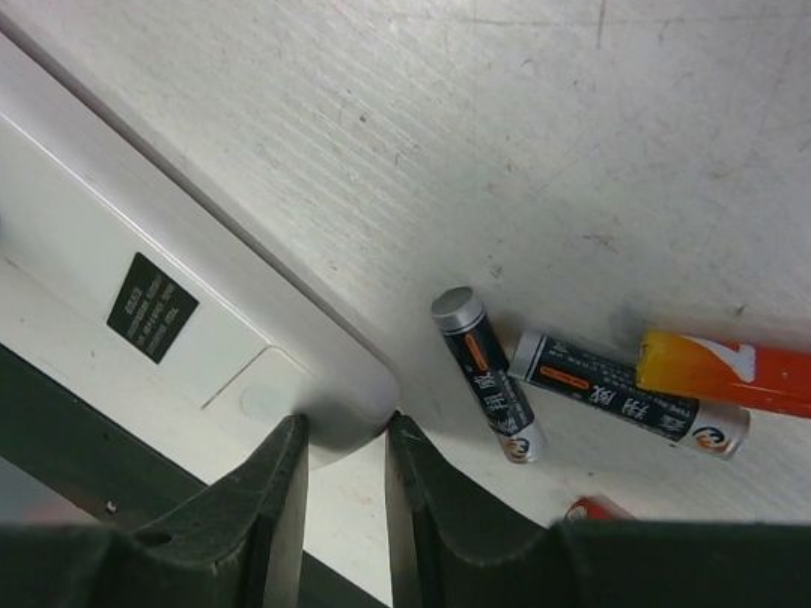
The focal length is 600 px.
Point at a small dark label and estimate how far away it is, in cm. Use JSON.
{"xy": [154, 306], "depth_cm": 13.7}
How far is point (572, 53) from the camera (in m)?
0.081
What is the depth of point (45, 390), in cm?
25.4
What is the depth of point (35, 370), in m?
0.244
